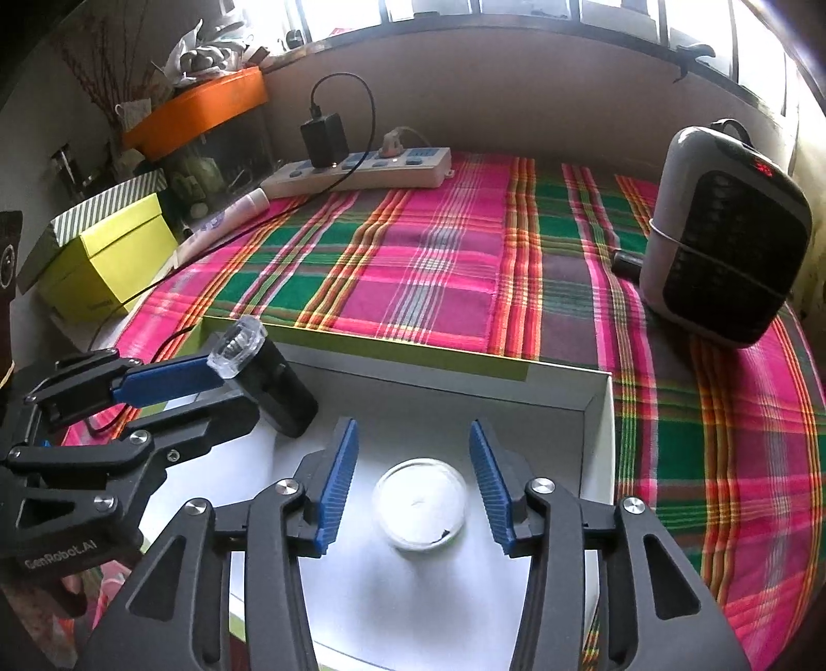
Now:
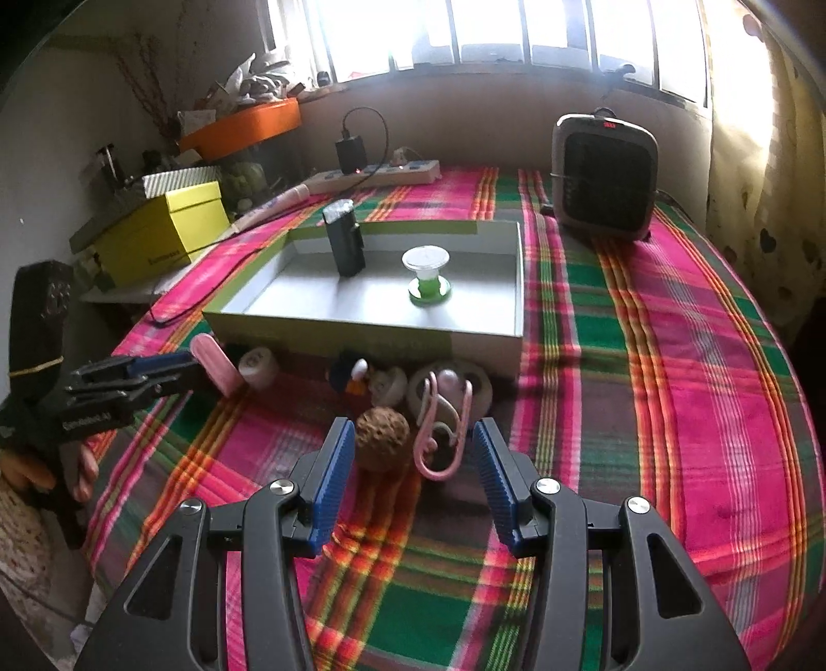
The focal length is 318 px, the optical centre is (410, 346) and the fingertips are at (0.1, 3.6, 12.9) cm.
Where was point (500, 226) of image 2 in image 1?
[564, 374]
